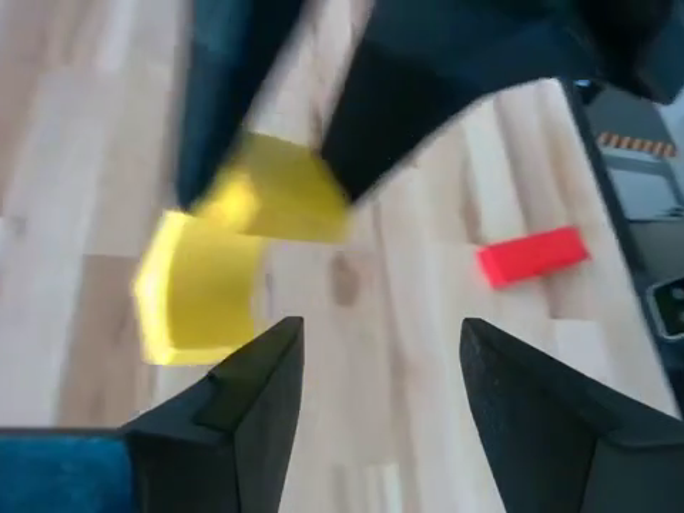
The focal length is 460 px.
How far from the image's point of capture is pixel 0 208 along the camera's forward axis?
0.257 m

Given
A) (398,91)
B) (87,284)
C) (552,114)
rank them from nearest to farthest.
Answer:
(398,91), (87,284), (552,114)

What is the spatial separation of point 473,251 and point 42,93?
1.022 ft

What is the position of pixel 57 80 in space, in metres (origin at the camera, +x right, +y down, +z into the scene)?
(-0.187, -0.116, 0.304)

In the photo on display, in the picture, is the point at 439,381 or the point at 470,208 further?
the point at 470,208

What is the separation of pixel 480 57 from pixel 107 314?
22.9 cm

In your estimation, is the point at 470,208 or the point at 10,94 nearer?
the point at 10,94

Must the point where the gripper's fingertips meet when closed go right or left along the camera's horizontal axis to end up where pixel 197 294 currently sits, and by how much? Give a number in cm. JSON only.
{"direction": "left", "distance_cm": 5.0}

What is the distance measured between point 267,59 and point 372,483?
9.16 inches

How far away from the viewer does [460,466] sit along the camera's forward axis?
27.0 cm

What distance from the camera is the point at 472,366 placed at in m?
0.099

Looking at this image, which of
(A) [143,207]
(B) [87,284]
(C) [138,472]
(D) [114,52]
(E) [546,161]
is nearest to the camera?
(C) [138,472]

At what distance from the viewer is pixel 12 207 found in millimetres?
260

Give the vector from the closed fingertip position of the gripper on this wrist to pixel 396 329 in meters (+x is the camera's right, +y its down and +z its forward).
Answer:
(0.024, 0.027, 0.188)

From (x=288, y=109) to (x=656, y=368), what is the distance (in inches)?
13.55

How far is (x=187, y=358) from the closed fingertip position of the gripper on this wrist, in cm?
5.7

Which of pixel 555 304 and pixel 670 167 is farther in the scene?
pixel 670 167

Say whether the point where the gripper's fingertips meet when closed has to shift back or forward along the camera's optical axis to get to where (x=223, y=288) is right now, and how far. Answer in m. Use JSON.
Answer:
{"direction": "forward", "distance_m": 0.019}

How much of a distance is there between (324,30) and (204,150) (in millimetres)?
355

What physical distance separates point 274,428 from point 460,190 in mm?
322

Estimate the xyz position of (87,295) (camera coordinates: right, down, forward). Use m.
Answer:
(-0.138, 0.021, 0.251)

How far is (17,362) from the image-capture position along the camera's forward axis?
0.745 feet

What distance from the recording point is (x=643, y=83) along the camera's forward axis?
0.382 feet

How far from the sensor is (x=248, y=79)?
8.8 cm

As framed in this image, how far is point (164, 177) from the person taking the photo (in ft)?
0.972

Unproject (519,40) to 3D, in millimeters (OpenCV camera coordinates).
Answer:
(37, -45, 96)

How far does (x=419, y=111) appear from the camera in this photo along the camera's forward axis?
0.361ft
